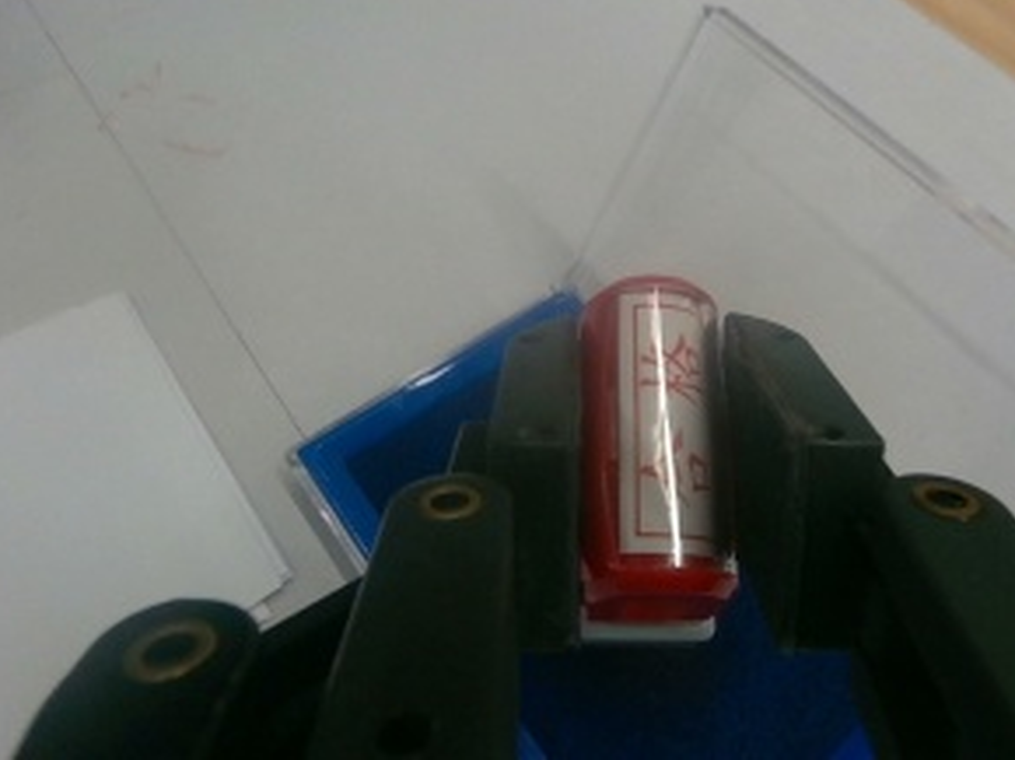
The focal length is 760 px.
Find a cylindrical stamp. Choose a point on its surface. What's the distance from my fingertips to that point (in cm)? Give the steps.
Where the fingertips would meet: pixel (643, 383), depth ~ 11.2 cm
Cylindrical stamp: pixel (659, 569), depth ~ 8.4 cm
Forward = object depth - fingertip depth = 8.4 - 11.2 = -2.8 cm
Right of the fingertips ~ 0.0 cm
Down from the fingertips ~ 1.9 cm
Distance = sqrt(forward**2 + right**2 + down**2) = sqrt((-2.8)**2 + 0.0**2 + 1.9**2) = 3.4 cm
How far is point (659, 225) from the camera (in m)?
0.209
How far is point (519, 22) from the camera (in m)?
0.296
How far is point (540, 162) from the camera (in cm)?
25.8
